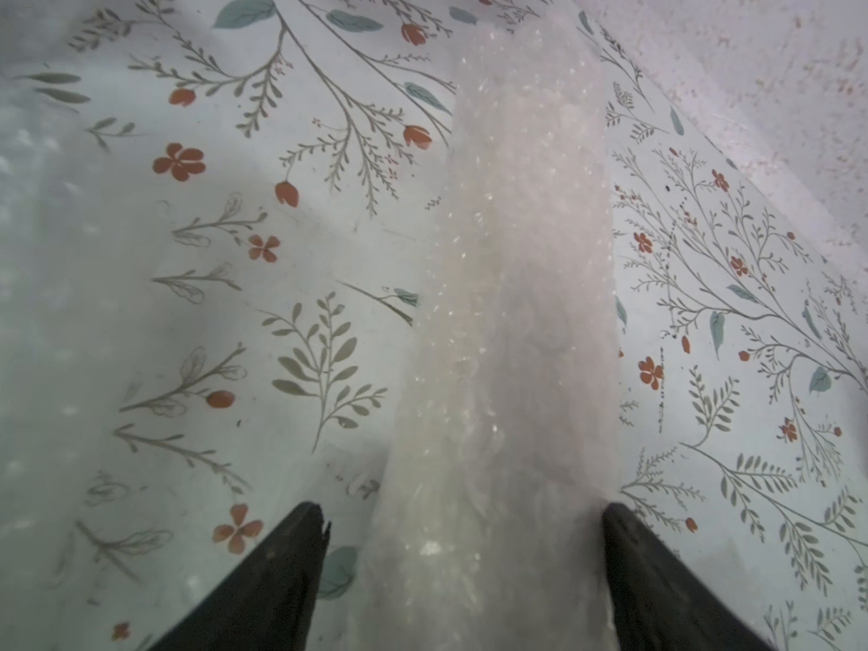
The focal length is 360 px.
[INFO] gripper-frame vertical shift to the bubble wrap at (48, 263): Up by 50 millimeters.
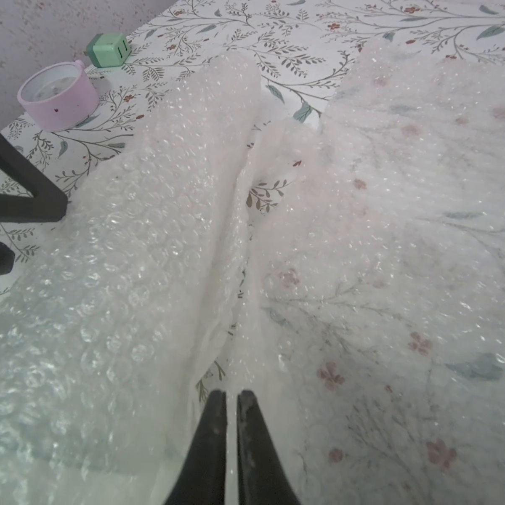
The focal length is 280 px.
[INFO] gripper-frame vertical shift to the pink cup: Up by 86 millimeters.
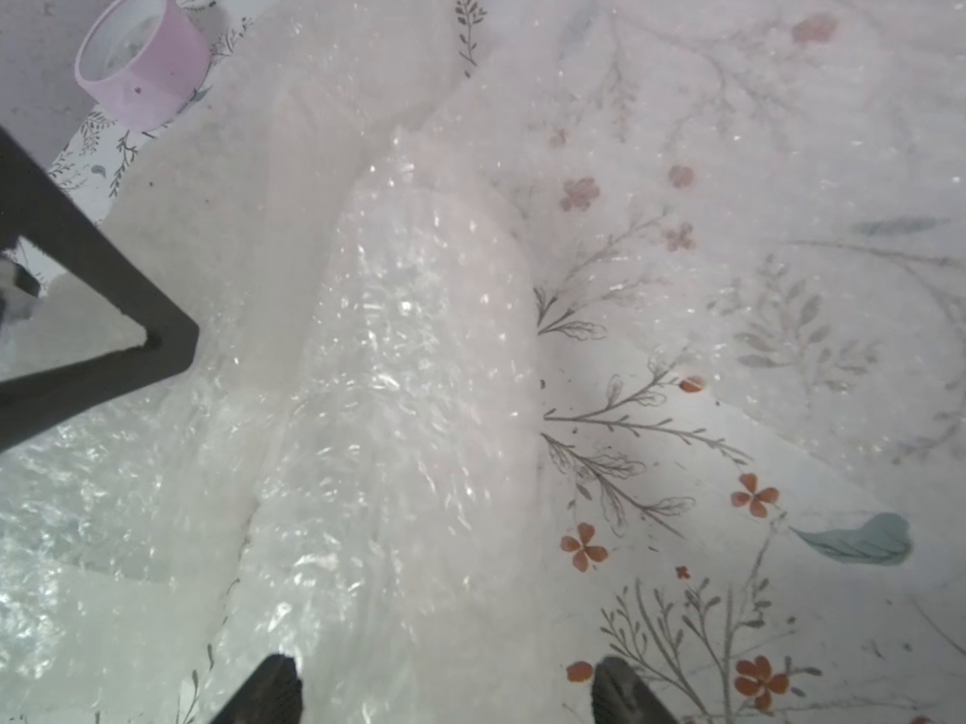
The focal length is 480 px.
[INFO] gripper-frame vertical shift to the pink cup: Up by 141 millimeters.
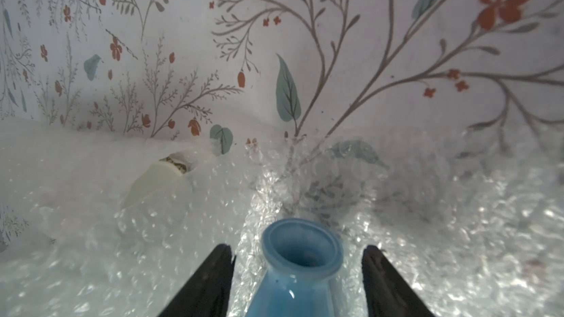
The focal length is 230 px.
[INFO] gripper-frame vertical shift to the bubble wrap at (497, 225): Up by 16 millimeters.
